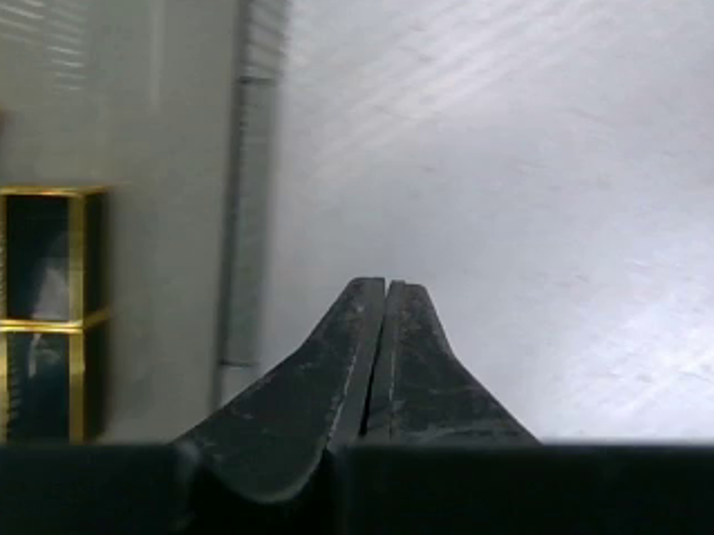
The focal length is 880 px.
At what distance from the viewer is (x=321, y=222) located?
0.848ft

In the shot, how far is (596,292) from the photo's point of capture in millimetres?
253

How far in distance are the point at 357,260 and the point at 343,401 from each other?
0.166m

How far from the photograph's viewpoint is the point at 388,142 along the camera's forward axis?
0.253 m

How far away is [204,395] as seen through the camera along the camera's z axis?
0.270 metres

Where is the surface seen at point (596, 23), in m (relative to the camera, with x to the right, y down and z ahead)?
(0.068, -0.069, 0.242)

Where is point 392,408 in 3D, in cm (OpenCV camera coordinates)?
(0.4, 1.4, 9.1)

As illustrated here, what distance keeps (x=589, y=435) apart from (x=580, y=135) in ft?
0.290

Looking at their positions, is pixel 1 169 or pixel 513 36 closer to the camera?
pixel 513 36

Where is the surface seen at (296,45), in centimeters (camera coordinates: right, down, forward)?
(-1.7, -6.4, 25.1)

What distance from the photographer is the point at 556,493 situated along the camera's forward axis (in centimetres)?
3.3

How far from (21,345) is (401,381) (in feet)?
0.571

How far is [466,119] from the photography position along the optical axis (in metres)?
0.249

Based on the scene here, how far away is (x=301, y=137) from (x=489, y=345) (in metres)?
0.082

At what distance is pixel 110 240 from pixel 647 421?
0.167 m

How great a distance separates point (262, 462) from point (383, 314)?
0.171ft

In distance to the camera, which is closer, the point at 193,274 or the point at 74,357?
the point at 74,357

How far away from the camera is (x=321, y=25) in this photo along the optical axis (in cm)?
25.0

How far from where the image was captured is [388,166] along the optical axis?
9.99 inches

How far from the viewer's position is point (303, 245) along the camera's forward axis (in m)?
0.260
